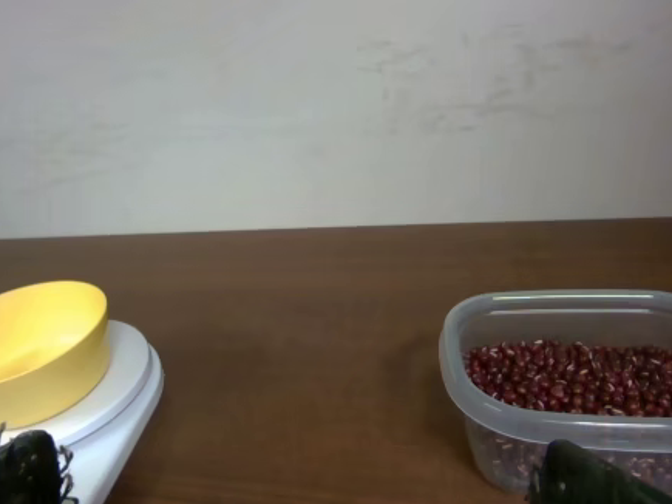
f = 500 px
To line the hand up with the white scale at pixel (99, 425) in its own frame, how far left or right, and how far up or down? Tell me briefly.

The gripper should go 13.0 cm left and 14.6 cm down.

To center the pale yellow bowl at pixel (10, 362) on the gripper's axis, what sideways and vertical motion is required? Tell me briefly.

Go 21.7 cm left and 13.8 cm down.

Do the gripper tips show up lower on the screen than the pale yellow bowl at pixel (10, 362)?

Yes.

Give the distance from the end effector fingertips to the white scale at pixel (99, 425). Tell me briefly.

About 26.3 cm.

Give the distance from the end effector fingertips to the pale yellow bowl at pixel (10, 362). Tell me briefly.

About 34.8 cm.

